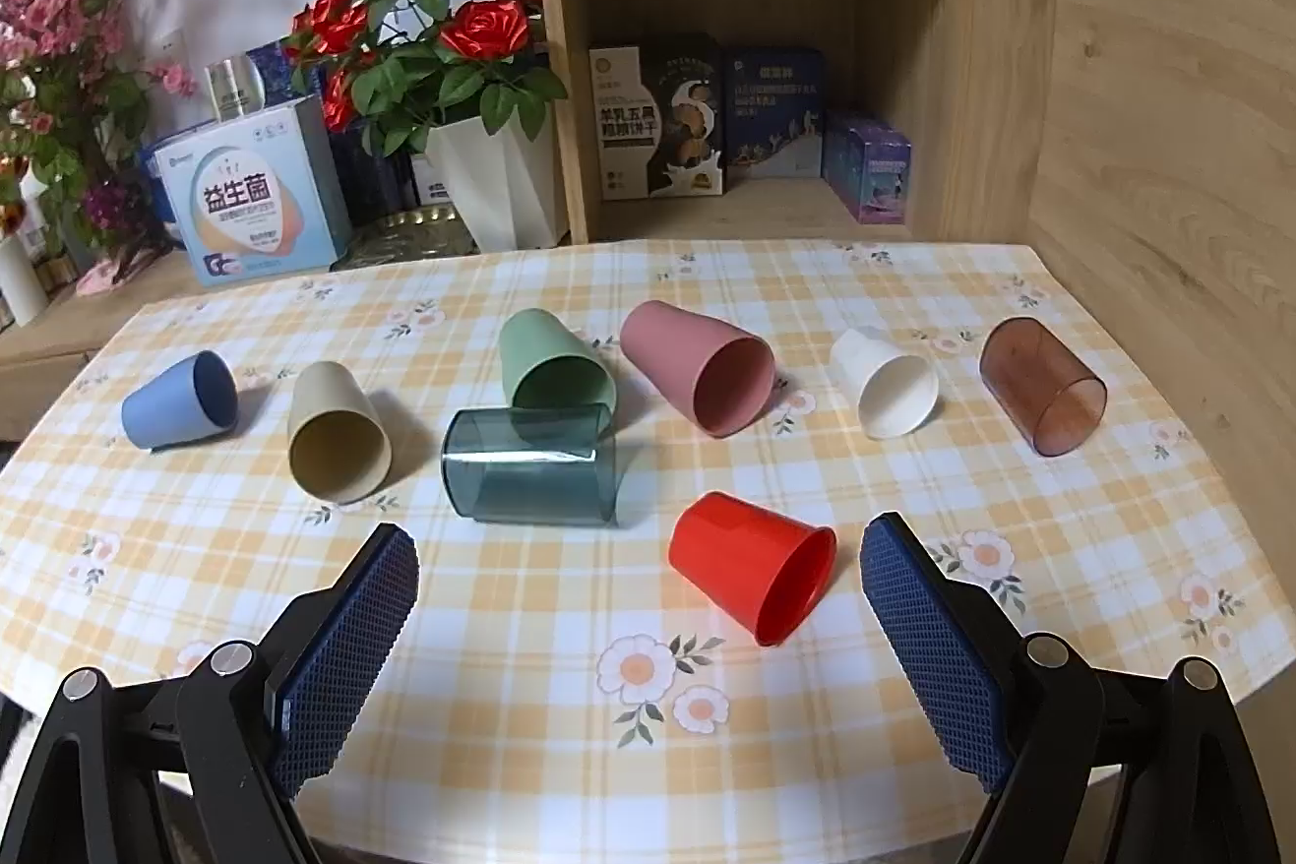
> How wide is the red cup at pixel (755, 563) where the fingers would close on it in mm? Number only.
53
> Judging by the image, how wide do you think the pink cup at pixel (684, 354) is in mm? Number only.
64
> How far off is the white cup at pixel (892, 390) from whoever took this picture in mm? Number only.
403
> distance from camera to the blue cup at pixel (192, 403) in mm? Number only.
400
